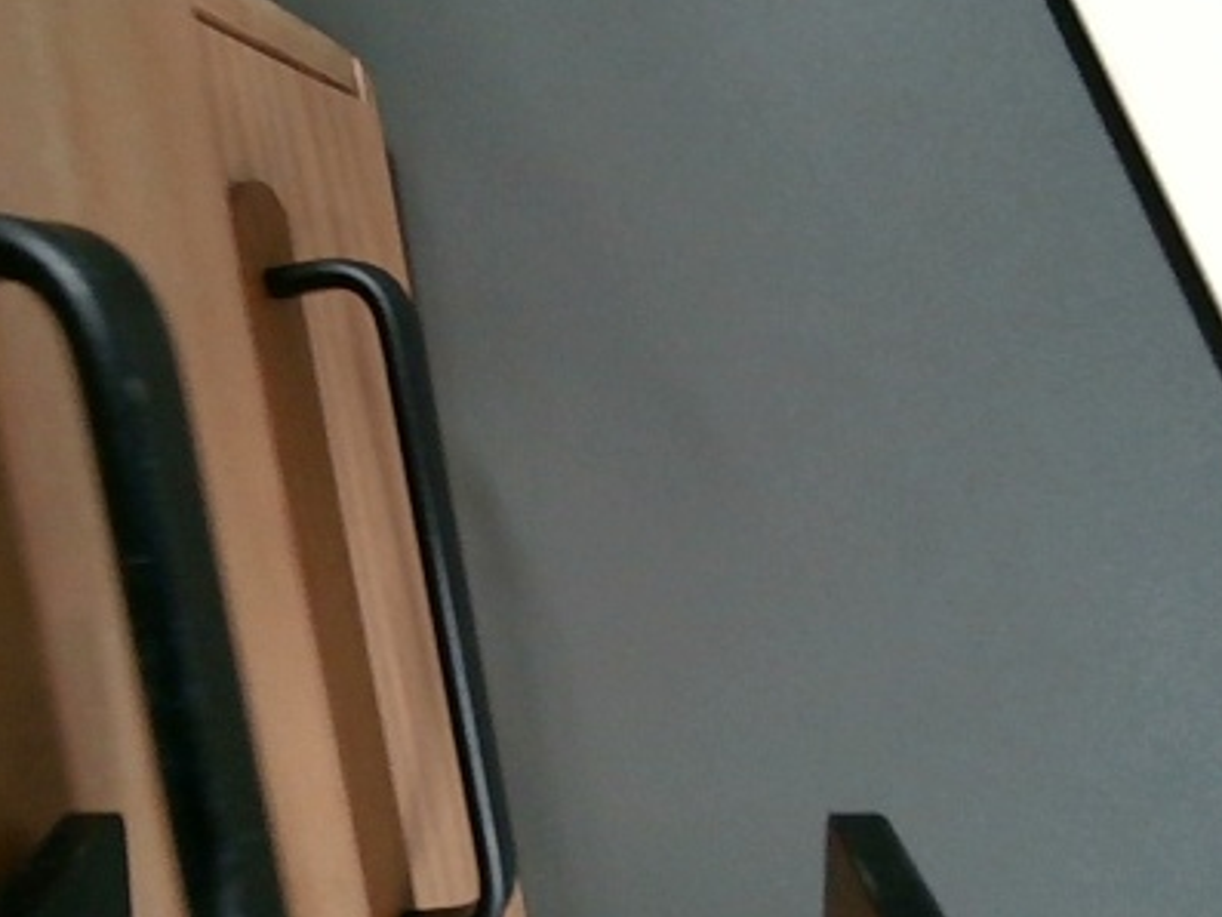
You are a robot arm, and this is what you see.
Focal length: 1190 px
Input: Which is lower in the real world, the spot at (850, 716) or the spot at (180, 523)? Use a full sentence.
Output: Of the spot at (850, 716) and the spot at (180, 523), the spot at (850, 716) is lower.
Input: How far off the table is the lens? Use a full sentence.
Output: The camera is 15.3 inches above the table.
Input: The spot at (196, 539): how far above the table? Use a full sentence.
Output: Measured up from the table, the spot at (196, 539) is at 10.9 inches.
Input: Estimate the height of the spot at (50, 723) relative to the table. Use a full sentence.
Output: Measured up from the table, the spot at (50, 723) is at 10.4 inches.
